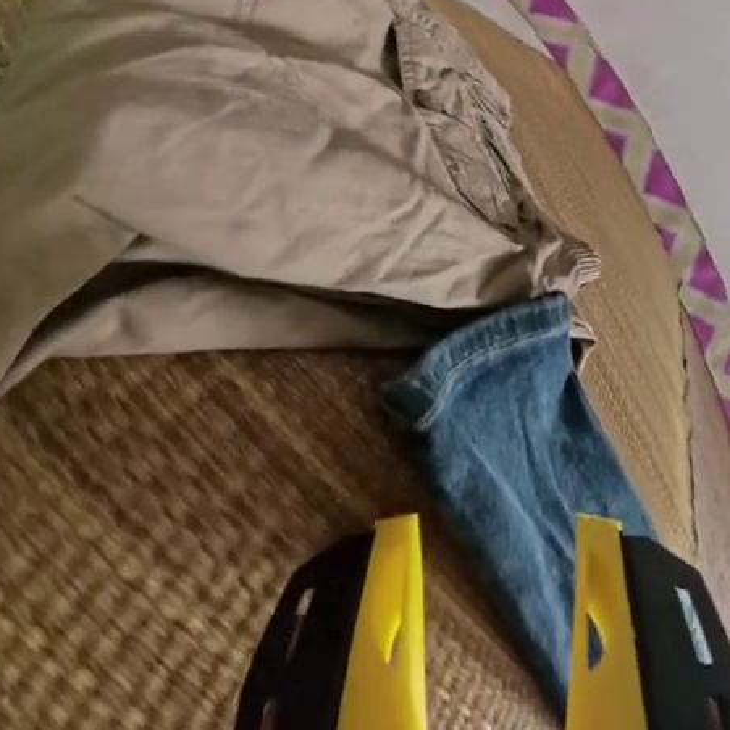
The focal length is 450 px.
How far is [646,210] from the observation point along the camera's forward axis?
1.915 m

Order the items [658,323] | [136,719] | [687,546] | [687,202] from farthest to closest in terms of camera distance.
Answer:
[687,202] > [658,323] > [687,546] > [136,719]

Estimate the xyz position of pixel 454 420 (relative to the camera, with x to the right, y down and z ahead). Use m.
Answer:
(0.051, 0.032, 0.259)

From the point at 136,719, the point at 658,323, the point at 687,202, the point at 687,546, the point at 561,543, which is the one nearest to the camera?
the point at 136,719

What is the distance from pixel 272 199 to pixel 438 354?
12.5 centimetres

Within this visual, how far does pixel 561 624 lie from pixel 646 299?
43.84 inches

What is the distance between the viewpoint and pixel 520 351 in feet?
1.048

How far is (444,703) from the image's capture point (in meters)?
0.213

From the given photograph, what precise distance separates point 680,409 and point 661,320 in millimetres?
332

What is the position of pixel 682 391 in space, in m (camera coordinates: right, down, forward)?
(0.885, 0.026, 1.085)

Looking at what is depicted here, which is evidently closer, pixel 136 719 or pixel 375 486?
pixel 136 719

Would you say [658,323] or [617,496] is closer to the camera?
[617,496]

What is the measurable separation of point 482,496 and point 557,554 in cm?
12.7

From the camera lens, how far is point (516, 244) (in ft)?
1.102

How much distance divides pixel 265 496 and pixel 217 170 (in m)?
0.141

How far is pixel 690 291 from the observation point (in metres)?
1.956

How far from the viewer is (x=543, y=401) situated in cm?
35.4

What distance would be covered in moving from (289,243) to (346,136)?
0.065 metres

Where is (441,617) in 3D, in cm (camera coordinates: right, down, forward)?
(4.1, 15.1, 24.3)

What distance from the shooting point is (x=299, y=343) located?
25.4 centimetres

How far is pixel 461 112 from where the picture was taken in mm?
405

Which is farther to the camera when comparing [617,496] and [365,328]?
[617,496]

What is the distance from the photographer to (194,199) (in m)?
0.172
